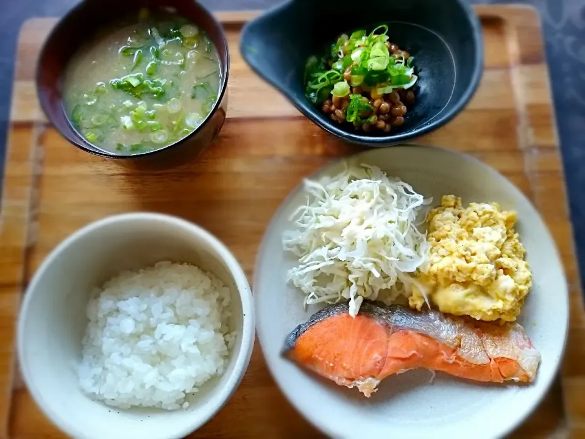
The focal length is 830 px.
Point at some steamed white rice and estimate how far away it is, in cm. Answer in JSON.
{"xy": [155, 336], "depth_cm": 48.6}
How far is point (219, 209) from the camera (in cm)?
53.4
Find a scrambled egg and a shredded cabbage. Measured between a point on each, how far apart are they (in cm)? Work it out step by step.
Scrambled egg: pixel (473, 262), depth ≈ 48.7 cm
Shredded cabbage: pixel (358, 238), depth ≈ 50.1 cm
Gap across the image ≈ 6.8 cm
Depth gap = 50.1 - 48.7 = 1.4 cm
Total distance = sqrt(gap across the image^2 + depth gap^2) = sqrt(6.8^2 + 1.4^2) = 6.9 cm
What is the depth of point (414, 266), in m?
0.498
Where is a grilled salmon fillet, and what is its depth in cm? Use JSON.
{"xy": [408, 346], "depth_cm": 48.7}
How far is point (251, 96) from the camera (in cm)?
55.1
